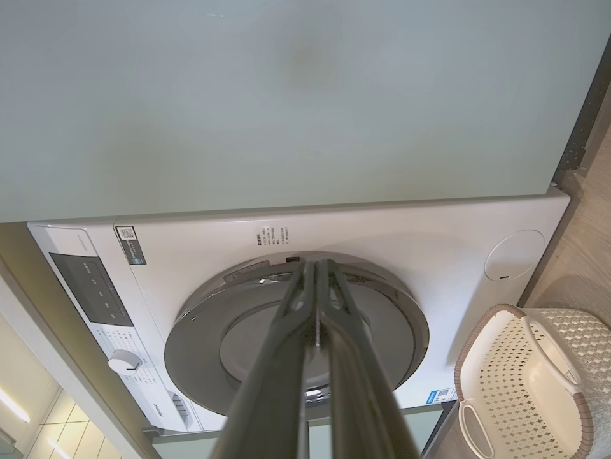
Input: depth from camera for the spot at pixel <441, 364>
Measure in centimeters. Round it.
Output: 67 cm
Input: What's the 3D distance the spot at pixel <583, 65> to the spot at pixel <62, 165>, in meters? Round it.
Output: 0.63 m
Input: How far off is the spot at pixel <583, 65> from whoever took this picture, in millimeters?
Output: 350 mm
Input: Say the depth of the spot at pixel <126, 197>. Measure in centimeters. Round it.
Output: 39 cm
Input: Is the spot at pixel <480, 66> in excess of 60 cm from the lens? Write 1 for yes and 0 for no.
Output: 0
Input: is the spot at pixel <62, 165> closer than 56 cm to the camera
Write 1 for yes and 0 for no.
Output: 1
